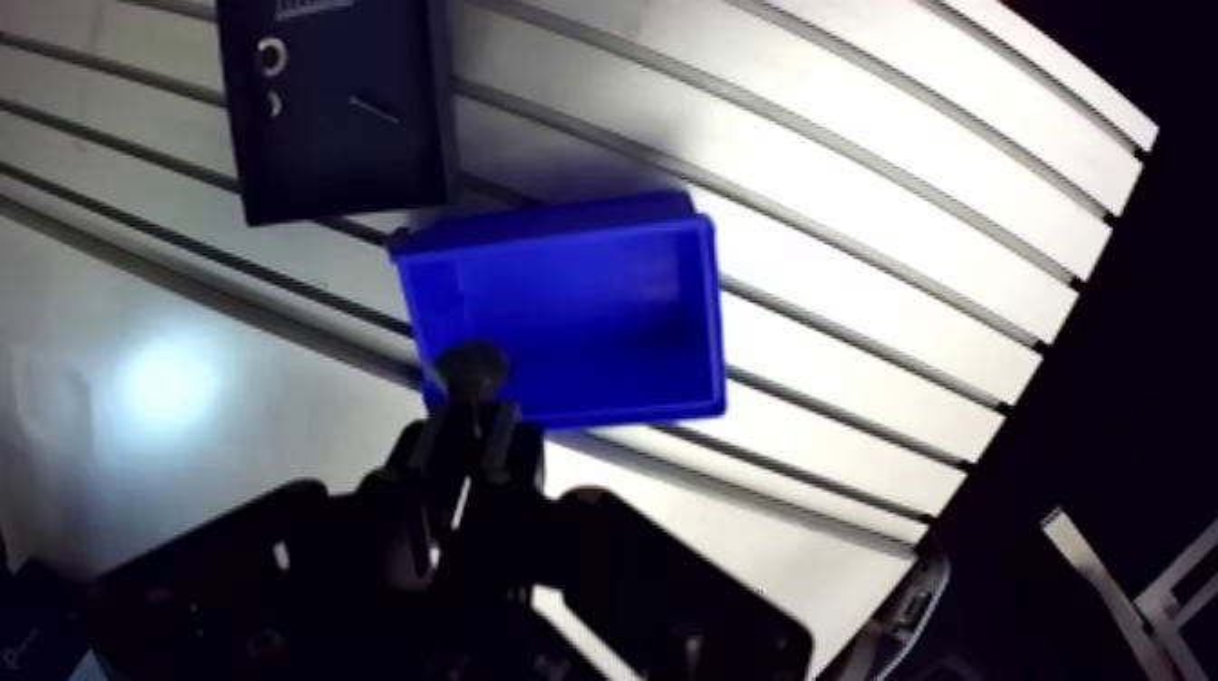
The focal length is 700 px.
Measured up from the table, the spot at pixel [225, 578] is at 0.30 m.
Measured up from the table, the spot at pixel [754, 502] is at 0.00 m.
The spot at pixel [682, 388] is 0.05 m above the table.
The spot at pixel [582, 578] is 0.28 m above the table.
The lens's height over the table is 0.38 m.
